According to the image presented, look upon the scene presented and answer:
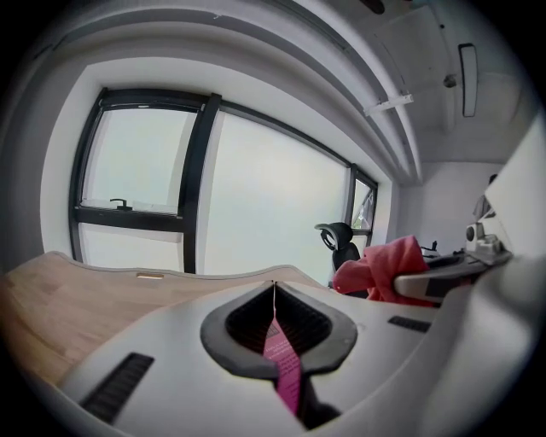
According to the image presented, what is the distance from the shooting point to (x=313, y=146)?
115.1 cm

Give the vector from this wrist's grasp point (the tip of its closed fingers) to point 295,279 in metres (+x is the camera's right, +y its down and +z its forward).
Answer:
(0.099, 0.232, 0.444)

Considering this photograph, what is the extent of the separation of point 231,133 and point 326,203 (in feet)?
3.686

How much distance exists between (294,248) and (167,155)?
1.263 m

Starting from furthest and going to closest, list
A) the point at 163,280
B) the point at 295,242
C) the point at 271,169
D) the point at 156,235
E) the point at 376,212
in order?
the point at 376,212
the point at 295,242
the point at 271,169
the point at 156,235
the point at 163,280

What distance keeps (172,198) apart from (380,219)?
262.7 cm

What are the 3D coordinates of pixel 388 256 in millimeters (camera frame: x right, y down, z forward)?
(136, 46, 118)

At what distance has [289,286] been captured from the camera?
98 millimetres

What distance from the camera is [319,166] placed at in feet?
4.081

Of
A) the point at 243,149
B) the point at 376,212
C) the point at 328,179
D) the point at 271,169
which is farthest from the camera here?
the point at 376,212

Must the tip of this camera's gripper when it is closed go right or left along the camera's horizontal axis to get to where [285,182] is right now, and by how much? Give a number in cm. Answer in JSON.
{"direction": "right", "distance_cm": 10.3}

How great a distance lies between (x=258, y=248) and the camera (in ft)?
3.392

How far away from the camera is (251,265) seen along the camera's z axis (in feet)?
3.353

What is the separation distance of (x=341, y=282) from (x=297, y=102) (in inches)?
40.08

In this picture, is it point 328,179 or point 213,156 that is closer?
point 213,156

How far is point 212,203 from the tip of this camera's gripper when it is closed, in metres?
0.862

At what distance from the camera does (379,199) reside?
1787 millimetres

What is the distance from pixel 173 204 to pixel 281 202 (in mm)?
805

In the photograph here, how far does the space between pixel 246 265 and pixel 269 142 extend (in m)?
1.027

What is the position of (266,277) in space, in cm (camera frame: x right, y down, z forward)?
(-2.6, 26.9, 54.4)

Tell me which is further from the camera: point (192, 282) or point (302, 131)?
point (302, 131)

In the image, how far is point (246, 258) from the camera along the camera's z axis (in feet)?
3.268

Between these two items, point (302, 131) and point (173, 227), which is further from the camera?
point (302, 131)

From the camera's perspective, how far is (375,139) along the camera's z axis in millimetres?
1118

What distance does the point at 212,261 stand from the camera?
88.3 centimetres

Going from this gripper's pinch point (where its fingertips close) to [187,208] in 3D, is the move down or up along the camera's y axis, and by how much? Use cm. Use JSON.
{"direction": "up", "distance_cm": 10.6}

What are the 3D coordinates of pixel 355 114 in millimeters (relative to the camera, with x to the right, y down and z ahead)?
(766, -952, 880)
